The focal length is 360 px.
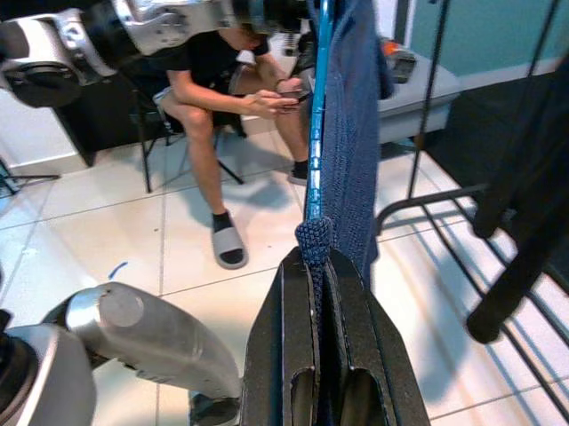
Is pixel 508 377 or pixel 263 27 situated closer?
pixel 263 27

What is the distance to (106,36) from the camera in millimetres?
303

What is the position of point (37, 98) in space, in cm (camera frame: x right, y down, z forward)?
(-21.3, -9.6, 31.1)

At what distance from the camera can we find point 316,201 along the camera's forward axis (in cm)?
10.8

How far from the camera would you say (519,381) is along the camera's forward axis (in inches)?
32.62

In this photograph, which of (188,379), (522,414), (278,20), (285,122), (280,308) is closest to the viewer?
(280,308)

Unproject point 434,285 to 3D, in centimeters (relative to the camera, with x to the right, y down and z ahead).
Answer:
(42.1, 21.2, 100.4)

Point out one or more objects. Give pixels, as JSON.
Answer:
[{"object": "person", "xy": [222, 89]}]

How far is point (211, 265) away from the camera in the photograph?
1.076m

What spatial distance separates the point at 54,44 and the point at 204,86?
77.4 centimetres

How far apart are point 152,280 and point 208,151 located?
1.373 ft

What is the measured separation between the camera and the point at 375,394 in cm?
6.3

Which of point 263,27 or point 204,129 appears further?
point 204,129

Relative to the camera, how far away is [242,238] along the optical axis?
113.6 cm

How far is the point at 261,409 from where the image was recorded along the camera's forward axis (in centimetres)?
6.1

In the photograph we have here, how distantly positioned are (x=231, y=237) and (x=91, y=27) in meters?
0.790

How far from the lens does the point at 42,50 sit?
288 millimetres

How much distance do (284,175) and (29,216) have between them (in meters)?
0.972
